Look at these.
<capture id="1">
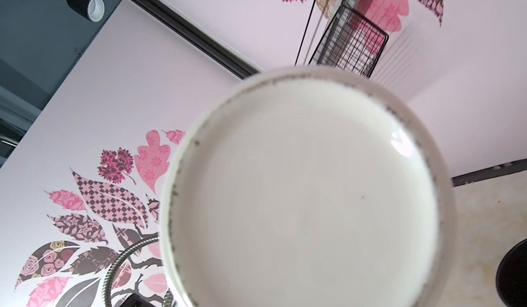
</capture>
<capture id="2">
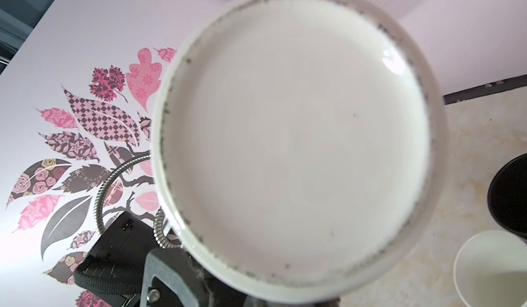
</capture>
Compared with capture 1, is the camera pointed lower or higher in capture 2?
lower
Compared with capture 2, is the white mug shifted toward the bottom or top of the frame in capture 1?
bottom
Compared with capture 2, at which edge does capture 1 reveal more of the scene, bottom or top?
top
